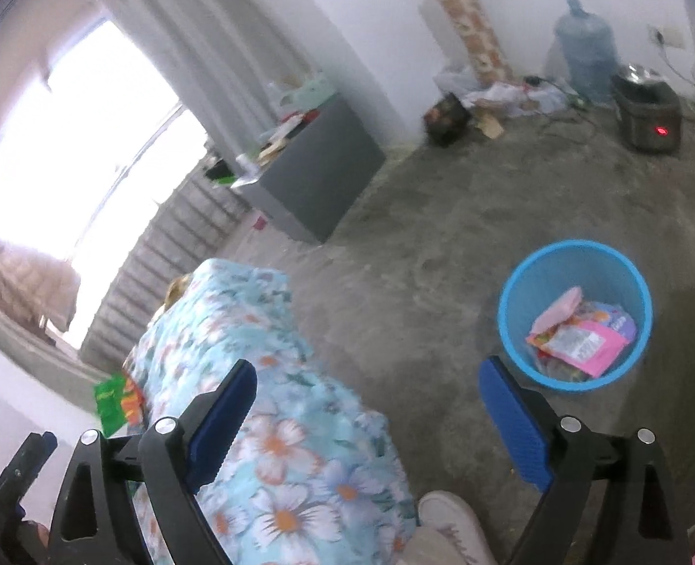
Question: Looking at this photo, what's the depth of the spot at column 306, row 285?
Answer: Approx. 1.196 m

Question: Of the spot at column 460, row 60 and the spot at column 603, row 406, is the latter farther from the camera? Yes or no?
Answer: No

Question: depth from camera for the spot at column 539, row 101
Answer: Approx. 0.885 m

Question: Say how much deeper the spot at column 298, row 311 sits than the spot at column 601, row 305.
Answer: Approx. 0.746 m

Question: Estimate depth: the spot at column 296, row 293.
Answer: Approx. 1.208 m

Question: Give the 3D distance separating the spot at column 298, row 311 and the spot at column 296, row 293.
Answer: Approx. 0.105 m

